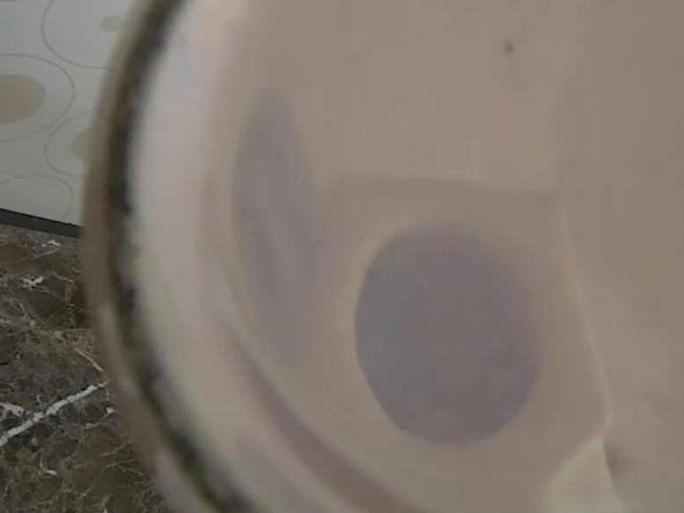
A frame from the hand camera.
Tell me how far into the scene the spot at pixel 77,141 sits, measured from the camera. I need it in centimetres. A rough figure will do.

69 centimetres

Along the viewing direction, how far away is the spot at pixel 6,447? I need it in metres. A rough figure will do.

0.52 metres

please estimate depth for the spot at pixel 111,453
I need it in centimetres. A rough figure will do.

60 centimetres

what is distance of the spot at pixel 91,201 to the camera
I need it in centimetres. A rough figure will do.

8 centimetres

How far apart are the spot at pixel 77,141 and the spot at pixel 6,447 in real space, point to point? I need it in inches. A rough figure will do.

12 inches

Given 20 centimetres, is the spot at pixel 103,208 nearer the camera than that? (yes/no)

Yes

